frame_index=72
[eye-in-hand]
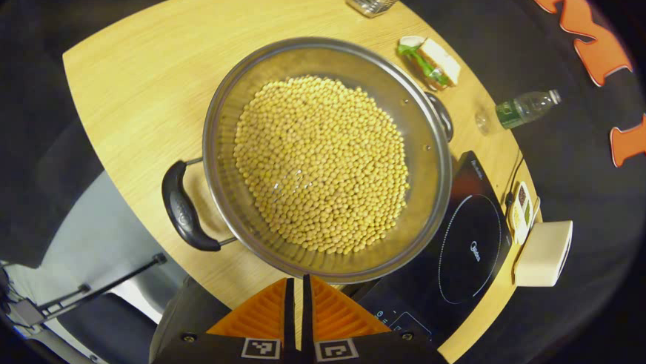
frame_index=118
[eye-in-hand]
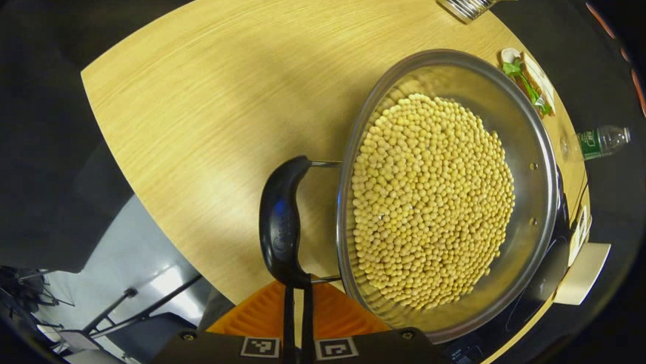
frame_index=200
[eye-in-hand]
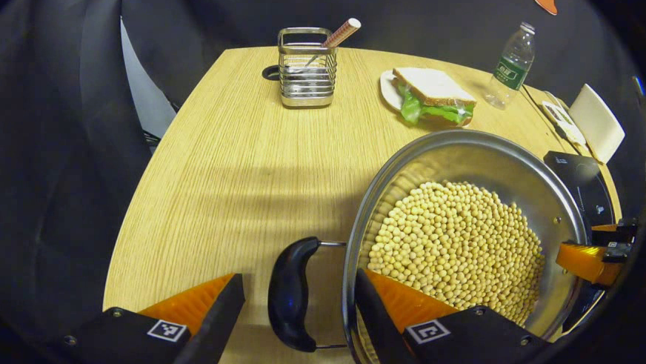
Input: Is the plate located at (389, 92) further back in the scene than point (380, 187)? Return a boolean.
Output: true
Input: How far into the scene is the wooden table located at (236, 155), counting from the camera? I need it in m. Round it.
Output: 0.26
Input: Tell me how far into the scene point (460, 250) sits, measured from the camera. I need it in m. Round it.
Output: 0.18
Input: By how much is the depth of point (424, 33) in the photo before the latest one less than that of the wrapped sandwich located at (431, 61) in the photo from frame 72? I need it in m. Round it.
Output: 0.09
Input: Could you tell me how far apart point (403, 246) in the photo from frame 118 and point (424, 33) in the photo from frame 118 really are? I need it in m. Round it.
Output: 0.29
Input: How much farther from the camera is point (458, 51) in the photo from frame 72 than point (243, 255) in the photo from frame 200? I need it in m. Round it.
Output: 0.26
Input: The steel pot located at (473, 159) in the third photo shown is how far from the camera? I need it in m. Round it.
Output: 0.20
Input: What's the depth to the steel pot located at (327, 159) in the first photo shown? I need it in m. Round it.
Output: 0.24
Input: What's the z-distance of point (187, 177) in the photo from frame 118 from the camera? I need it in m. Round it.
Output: 0.16
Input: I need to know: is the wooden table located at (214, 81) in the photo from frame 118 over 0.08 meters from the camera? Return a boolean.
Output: true
